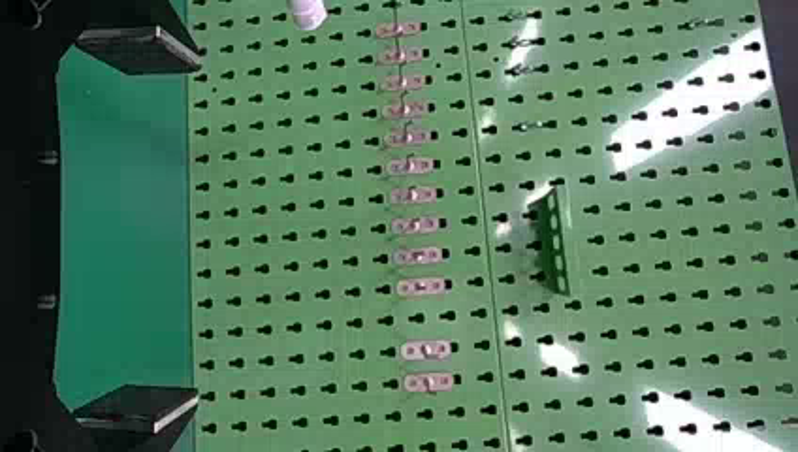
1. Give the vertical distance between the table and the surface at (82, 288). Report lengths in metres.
0.21 metres.
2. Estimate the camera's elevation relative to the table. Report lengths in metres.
0.67 metres.
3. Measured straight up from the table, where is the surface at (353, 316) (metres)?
0.00 metres.
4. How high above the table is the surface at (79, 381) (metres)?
0.21 metres.
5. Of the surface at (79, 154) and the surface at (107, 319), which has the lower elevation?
The surface at (107, 319).
